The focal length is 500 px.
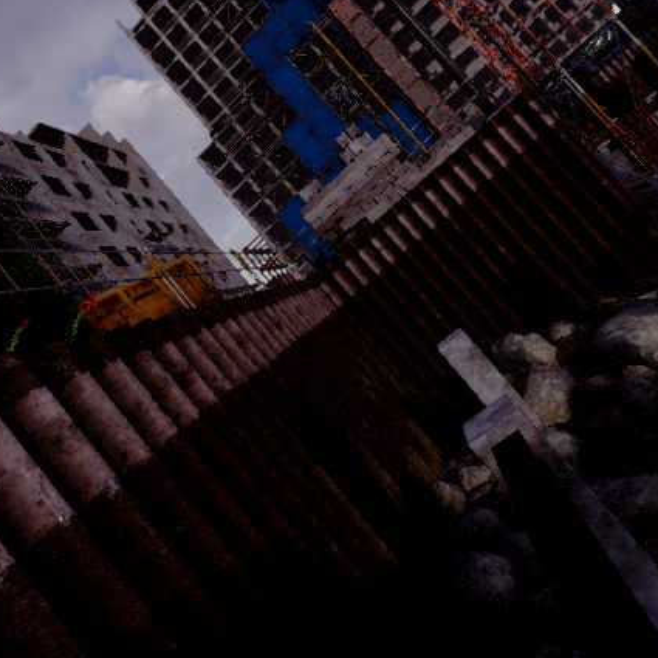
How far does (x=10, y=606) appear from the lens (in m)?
2.53

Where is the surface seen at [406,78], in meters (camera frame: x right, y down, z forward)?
(10.46, -34.28, 66.50)

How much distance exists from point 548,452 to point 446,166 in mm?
10669

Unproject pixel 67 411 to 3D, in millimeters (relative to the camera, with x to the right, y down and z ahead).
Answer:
(-2069, 641, 3832)

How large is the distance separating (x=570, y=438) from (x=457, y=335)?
2.68 metres

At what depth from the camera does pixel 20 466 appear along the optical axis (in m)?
3.03

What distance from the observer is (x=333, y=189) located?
17530 mm

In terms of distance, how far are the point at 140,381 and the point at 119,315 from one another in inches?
177

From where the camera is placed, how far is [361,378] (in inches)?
465

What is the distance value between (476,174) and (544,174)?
1.74 m

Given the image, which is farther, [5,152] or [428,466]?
[5,152]

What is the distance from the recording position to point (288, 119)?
76.5 m

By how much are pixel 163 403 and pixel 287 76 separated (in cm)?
7511

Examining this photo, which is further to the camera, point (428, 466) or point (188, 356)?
point (428, 466)

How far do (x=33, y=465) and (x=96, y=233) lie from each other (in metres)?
43.0

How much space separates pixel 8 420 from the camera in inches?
131

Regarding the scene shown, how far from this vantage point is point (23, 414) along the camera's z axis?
11.2 ft

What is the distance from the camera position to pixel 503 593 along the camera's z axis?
280 inches

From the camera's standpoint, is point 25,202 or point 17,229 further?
point 25,202

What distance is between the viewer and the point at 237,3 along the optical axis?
74758 millimetres

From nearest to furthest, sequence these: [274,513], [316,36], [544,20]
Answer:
1. [274,513]
2. [544,20]
3. [316,36]

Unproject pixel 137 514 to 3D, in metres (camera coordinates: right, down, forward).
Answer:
(-1.38, 1.32, 3.55)

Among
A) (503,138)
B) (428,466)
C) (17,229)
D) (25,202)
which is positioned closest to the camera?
(428,466)
